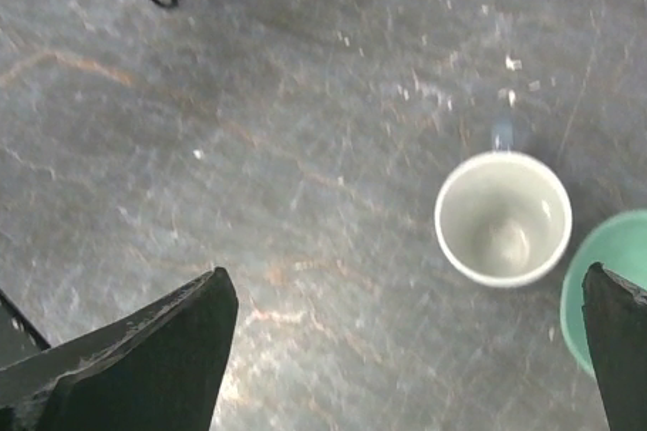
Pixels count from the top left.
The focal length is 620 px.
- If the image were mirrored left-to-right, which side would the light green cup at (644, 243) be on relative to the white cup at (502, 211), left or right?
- Left
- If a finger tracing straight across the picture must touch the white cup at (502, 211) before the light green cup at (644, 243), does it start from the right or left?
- Left
